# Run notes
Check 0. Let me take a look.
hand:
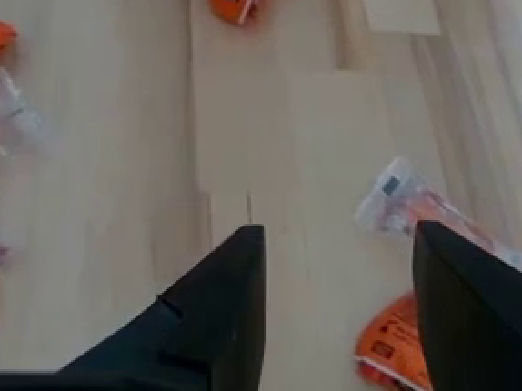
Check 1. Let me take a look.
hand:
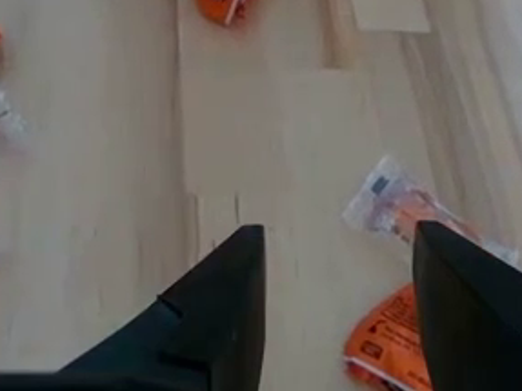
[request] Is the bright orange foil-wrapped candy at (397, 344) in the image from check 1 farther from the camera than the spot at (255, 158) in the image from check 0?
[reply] No.
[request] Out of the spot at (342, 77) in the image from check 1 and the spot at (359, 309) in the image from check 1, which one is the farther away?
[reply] spot at (342, 77) in the image from check 1
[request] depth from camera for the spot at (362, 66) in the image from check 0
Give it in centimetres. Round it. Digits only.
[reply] 29
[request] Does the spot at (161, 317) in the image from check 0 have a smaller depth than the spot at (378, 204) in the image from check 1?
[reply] Yes.
